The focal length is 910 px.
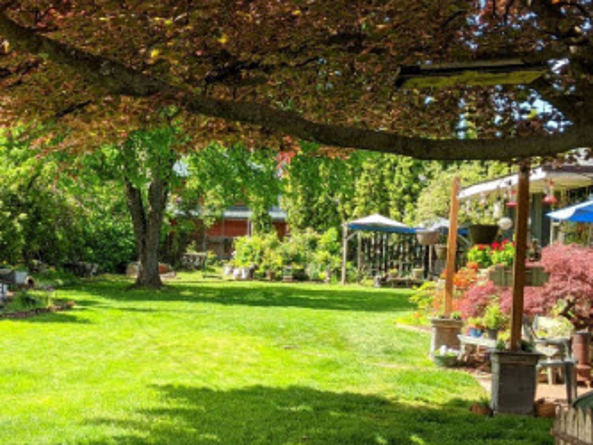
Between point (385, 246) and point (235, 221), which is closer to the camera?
point (385, 246)

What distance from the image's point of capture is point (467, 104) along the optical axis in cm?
826

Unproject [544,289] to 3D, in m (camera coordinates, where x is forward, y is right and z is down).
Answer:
(12.98, 3.43, 0.95)

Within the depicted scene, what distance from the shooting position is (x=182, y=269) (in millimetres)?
40571

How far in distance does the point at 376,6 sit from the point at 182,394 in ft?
17.2

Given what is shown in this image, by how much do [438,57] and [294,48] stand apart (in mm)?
1036

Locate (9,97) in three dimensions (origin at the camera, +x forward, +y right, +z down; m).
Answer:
(6.75, -2.15, -0.94)

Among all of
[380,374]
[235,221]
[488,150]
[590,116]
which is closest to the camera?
[488,150]

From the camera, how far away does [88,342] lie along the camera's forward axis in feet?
44.4

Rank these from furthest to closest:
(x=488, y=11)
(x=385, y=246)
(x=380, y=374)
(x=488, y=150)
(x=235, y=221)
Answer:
1. (x=235, y=221)
2. (x=385, y=246)
3. (x=380, y=374)
4. (x=488, y=11)
5. (x=488, y=150)

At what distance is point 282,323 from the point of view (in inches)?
711

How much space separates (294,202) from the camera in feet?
131

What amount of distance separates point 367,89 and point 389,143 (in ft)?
10.6

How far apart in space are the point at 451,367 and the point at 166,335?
4.88 meters

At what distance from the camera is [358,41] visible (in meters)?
6.51

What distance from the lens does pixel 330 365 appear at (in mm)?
12342

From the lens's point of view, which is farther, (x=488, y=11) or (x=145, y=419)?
(x=145, y=419)

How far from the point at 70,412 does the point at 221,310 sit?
11.9 meters

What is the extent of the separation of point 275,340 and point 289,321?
137 inches

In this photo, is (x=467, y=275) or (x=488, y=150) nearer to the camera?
(x=488, y=150)

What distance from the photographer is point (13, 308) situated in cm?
1801

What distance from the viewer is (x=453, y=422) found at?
8643 mm

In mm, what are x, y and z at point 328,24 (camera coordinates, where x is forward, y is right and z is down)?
(6237, 205, -1324)
